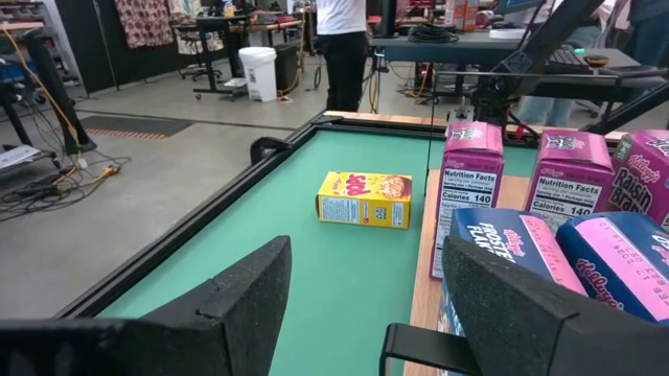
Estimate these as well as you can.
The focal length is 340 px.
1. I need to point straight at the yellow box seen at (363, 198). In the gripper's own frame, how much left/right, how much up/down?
2.1 centimeters to the right and 10.1 centimeters down
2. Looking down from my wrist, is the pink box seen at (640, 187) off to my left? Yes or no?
no
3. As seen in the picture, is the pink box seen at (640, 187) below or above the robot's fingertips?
above
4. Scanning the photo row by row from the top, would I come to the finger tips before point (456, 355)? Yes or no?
yes
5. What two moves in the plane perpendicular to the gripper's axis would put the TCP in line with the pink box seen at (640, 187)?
20.8 centimeters to the right and 2.5 centimeters down
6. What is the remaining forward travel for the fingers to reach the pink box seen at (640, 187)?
around 13.2 centimeters
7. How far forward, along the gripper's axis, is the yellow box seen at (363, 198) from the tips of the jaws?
around 30.4 centimeters
